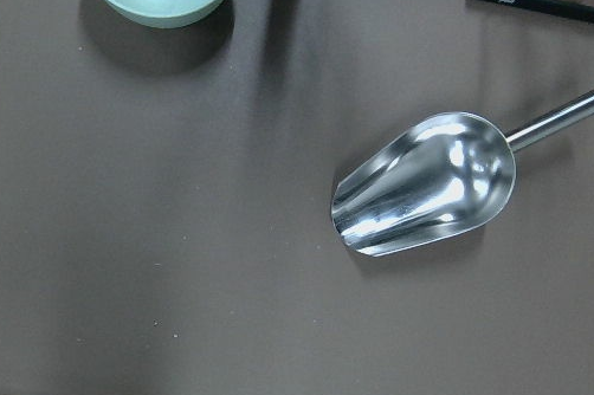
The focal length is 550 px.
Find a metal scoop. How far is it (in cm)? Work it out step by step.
Location: (440, 181)
Edge pixels: (457, 113), (492, 217)
Apparent size = √((492 − 457)² + (217 − 113)²) = 110 px
Physical size ≈ 8.9 cm
Depth = focal length × physical size ÷ apparent size = 550 × 8.9 ÷ 110 = 44.5 cm
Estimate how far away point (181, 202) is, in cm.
46.7
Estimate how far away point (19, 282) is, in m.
0.454
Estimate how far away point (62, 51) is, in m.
0.474
